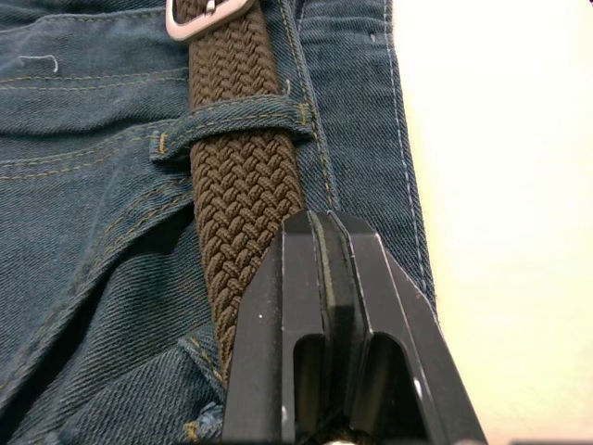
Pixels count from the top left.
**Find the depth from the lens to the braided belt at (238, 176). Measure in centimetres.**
9.8

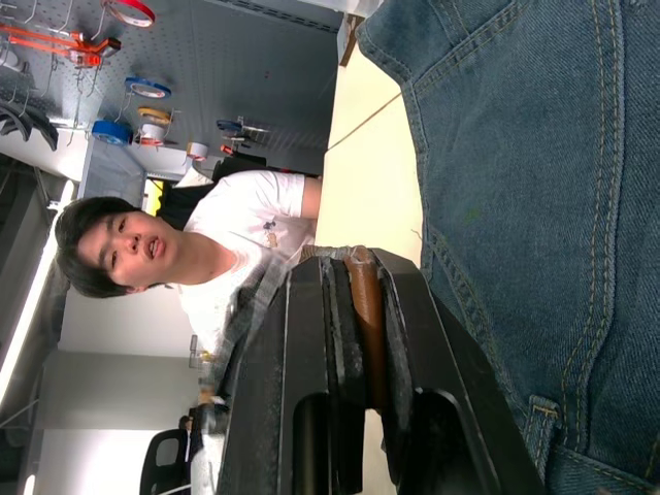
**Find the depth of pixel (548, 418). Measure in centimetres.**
16.2

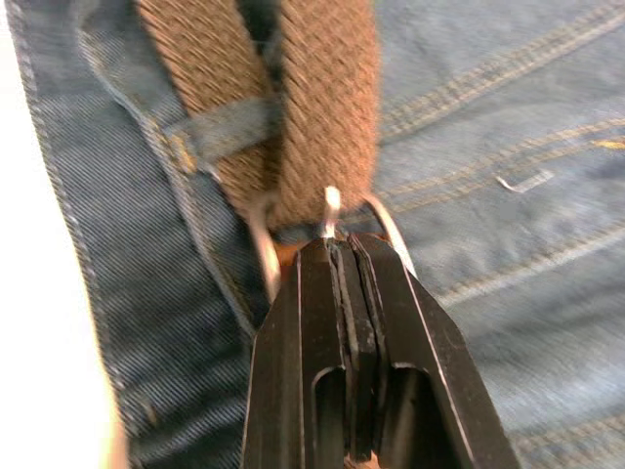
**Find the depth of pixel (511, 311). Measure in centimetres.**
11.7

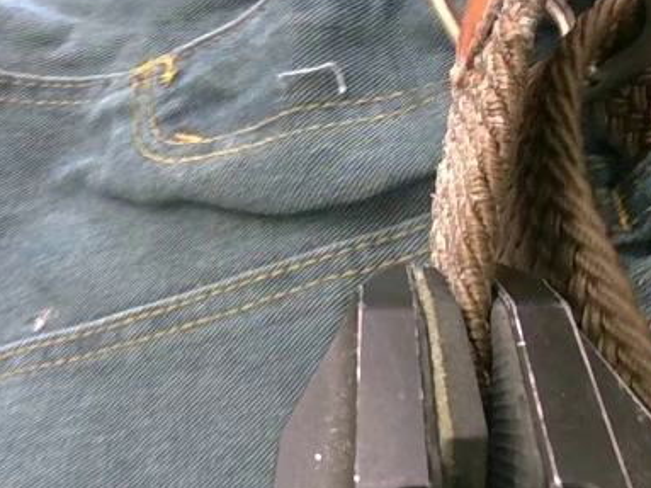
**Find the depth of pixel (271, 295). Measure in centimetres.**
16.6

